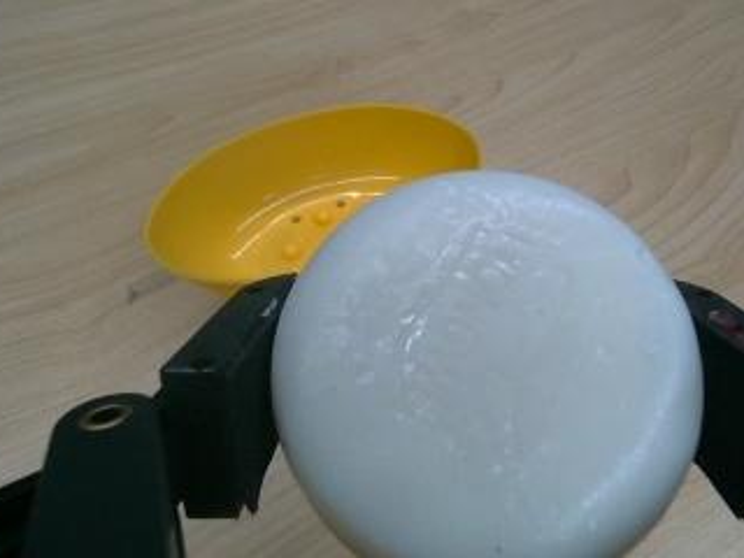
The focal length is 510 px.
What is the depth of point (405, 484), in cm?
6.5
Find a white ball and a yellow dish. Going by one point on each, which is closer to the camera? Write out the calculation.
White ball: at (487, 366), depth ≈ 7.0 cm
Yellow dish: at (252, 208), depth ≈ 20.5 cm
Depths: 7.0 < 20.5
Closer to the camera: white ball
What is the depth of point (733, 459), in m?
0.074
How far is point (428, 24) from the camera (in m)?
0.346
